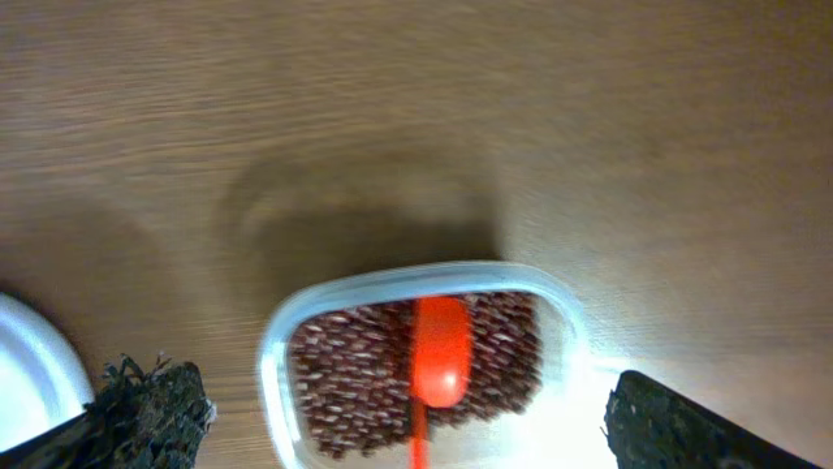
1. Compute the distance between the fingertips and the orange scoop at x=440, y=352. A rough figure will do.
0.12 m
